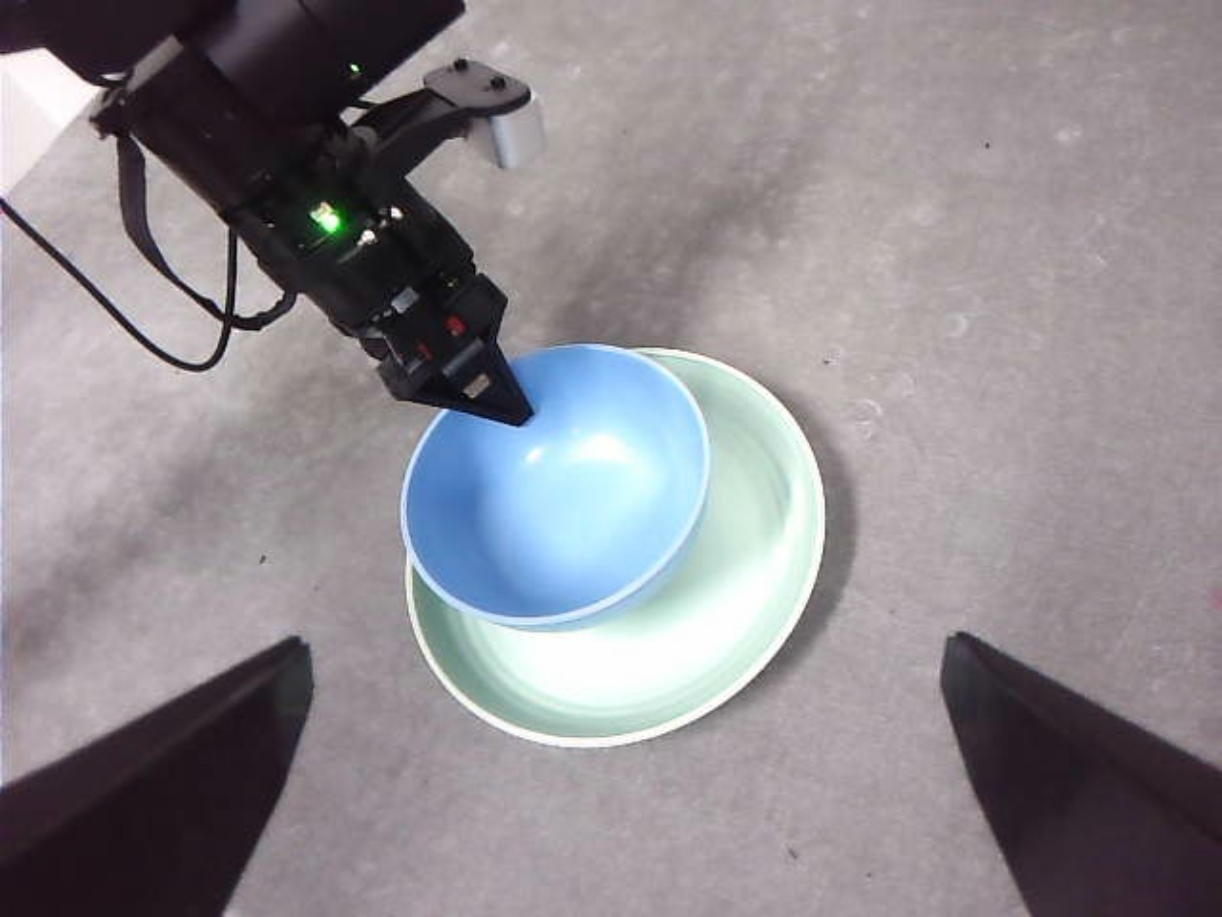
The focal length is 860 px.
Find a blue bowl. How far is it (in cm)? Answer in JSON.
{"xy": [545, 524], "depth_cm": 41.8}
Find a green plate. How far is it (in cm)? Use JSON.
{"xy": [625, 679], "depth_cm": 38.1}
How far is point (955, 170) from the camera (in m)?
0.479
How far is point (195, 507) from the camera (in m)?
0.504
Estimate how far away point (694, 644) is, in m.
0.380
